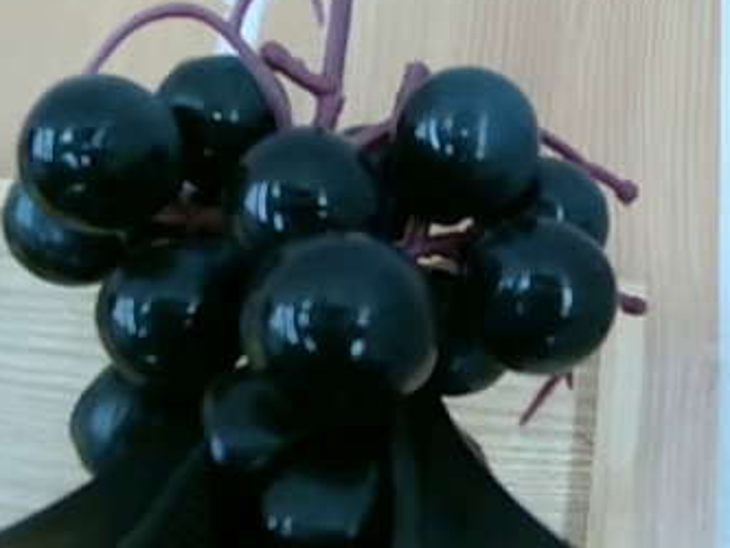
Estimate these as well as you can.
Prompt: So how far away from us is pixel (x=198, y=104) in this picture in centimeters? No need to be exact.
Response: 12 cm

Prompt: Is pixel (x=481, y=147) further back in the scene than pixel (x=652, y=535)?
Response: no

Prompt: does pixel (x=472, y=161) exceed 27 cm in distance from the camera
Response: no

Prompt: Tell me the distance between pixel (x=678, y=347) and pixel (x=99, y=209). (Unit: centimeters) No need to be exact.
Response: 19 cm

Prompt: please estimate depth for pixel (x=99, y=209)
(Unit: centimeters) No need to be exact.
Response: 11 cm

